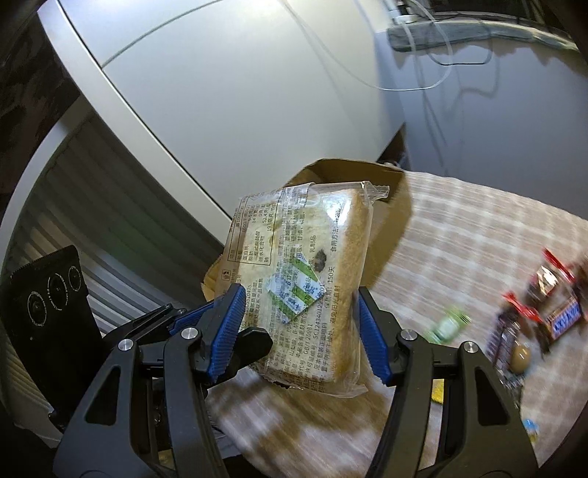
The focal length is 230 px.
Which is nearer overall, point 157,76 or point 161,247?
point 157,76

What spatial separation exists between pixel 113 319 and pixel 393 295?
54.6cm

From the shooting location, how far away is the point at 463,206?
0.768 feet

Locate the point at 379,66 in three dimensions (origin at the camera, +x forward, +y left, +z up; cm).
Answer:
(49.0, -24.3, 47.9)

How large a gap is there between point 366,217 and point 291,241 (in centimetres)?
4.4

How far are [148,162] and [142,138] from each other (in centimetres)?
3.6

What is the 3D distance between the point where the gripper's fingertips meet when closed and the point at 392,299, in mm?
143

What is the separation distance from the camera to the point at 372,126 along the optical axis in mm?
538

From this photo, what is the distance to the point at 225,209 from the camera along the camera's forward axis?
357mm

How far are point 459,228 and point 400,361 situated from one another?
234 millimetres

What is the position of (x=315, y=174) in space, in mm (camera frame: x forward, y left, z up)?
(363, -33, 96)

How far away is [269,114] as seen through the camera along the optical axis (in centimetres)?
35.4

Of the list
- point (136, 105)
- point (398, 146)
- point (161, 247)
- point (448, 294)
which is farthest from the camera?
point (398, 146)

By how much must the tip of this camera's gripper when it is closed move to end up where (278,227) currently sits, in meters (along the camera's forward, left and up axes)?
(0.005, 0.011, 0.040)

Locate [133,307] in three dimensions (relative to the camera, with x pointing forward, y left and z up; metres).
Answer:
(0.398, 0.366, -0.168)

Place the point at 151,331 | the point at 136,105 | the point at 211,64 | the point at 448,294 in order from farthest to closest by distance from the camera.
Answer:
the point at 211,64 → the point at 136,105 → the point at 448,294 → the point at 151,331

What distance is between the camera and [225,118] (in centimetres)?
30.9

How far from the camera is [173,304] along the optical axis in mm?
464

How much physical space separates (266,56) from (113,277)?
1.718ft

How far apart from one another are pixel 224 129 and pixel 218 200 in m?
0.11

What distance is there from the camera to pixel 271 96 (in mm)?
344

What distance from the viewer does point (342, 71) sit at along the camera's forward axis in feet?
1.38

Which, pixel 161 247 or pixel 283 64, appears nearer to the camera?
pixel 283 64

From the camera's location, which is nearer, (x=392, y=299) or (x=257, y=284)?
(x=257, y=284)

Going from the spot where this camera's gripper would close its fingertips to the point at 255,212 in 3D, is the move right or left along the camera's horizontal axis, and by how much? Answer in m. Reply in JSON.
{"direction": "left", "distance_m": 0.027}

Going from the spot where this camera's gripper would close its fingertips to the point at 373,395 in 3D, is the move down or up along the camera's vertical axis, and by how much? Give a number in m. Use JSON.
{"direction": "down", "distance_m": 0.117}

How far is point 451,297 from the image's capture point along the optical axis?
7.32 inches
